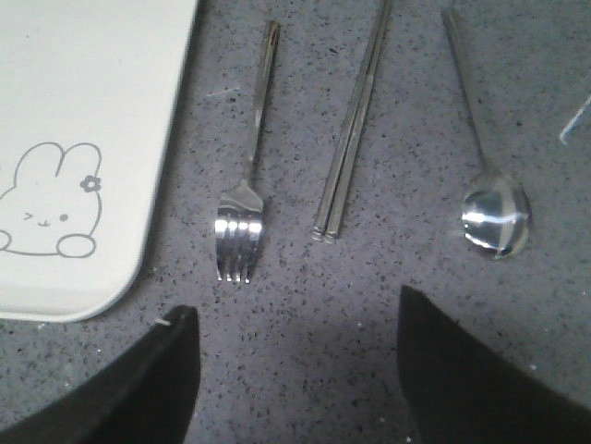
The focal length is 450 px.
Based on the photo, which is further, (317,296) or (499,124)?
(499,124)

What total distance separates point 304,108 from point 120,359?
0.728 ft

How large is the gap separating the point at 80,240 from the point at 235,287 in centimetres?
8.7

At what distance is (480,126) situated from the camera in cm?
27.5

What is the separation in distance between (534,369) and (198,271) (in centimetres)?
17.0

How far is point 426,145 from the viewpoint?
27.1 centimetres

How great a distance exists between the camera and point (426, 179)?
0.857ft

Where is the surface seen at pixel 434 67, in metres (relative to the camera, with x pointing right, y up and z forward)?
(0.092, 0.094, 0.298)

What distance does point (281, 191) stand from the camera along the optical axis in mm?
259

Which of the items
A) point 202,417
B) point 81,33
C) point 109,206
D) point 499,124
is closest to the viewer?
point 202,417

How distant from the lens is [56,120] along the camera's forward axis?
0.28 meters

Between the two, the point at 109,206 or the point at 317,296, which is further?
the point at 109,206

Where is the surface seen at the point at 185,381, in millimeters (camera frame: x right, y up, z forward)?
(-24, -38, 102)

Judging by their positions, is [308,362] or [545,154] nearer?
[308,362]

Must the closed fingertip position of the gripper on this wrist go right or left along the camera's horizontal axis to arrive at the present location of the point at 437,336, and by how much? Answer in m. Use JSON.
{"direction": "right", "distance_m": 0.026}

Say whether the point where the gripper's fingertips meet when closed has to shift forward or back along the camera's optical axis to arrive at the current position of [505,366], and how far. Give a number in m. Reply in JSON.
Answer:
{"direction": "back", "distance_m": 0.035}

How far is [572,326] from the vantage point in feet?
0.74

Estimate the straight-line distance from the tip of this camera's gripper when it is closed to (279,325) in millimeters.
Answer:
113

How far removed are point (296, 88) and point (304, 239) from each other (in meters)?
0.10

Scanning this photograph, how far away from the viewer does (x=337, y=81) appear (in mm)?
293

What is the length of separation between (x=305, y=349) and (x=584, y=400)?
0.426 ft

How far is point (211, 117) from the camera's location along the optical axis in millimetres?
281

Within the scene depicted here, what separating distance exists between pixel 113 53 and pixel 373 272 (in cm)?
22.0

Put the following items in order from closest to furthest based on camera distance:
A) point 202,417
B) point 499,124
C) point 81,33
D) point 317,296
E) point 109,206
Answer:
point 202,417, point 317,296, point 109,206, point 499,124, point 81,33

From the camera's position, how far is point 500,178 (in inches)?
10.23

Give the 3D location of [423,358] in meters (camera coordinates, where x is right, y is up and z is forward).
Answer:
(0.028, -0.032, 0.099)

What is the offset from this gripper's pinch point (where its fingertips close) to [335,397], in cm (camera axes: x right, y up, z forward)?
(1.7, -5.4, 9.5)
